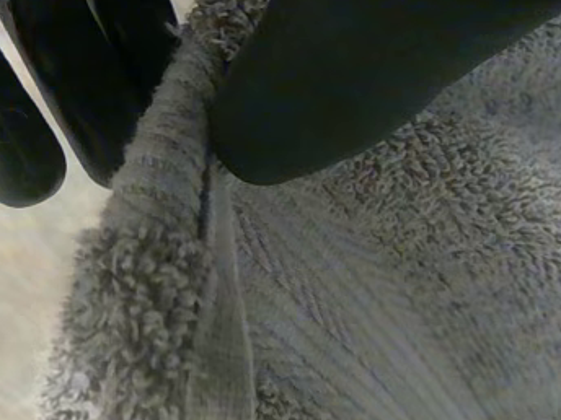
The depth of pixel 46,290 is 27.3 inches.
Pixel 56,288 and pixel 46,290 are 0.4 inches apart.
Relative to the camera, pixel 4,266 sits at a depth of 26.6 inches.
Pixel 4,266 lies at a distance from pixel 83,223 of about 3.9 inches.
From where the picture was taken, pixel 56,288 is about 27.5 inches away.
